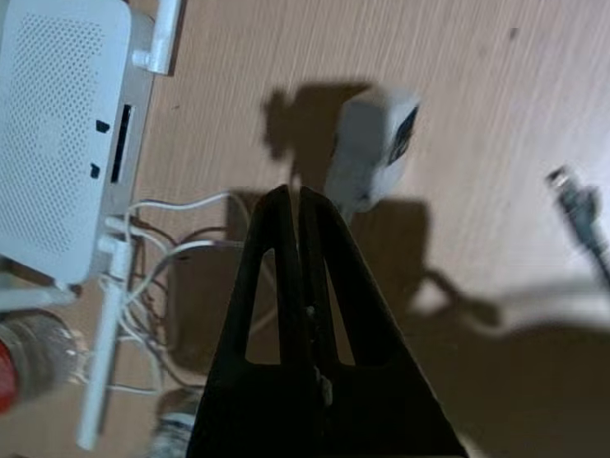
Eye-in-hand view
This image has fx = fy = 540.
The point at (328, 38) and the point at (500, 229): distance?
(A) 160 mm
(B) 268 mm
A
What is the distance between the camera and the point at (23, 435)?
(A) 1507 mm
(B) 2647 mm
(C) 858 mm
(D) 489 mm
D
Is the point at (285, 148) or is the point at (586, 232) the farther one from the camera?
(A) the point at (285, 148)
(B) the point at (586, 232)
A
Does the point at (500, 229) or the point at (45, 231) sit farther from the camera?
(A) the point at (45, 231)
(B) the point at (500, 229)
A
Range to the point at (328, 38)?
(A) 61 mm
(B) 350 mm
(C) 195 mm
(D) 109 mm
B
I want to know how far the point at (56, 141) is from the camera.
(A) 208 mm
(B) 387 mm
B
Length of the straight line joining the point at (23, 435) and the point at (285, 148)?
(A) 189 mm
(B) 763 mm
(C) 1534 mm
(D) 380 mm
D
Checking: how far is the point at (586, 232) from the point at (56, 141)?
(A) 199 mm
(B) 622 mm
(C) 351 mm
C
